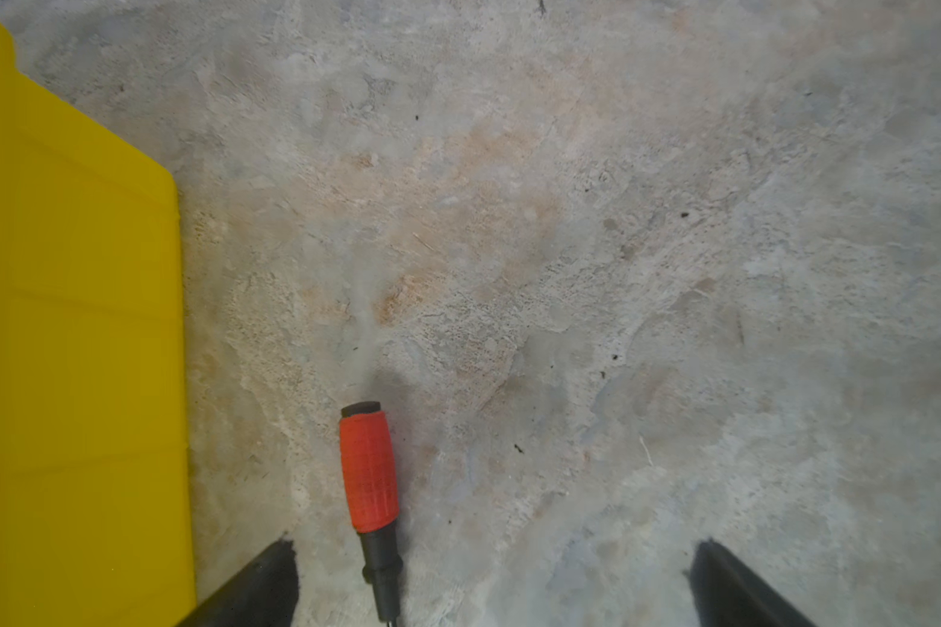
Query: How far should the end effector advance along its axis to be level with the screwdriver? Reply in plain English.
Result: 2.0 in along the approach axis.
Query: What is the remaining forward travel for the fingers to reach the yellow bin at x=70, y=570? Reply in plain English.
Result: About 0.4 in.
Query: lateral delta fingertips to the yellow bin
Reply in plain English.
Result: My estimate is 4.5 in to the left.
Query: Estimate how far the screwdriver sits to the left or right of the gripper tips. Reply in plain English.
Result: Approximately 1.8 in to the left.
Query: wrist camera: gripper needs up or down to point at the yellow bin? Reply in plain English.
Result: Move down in the image.
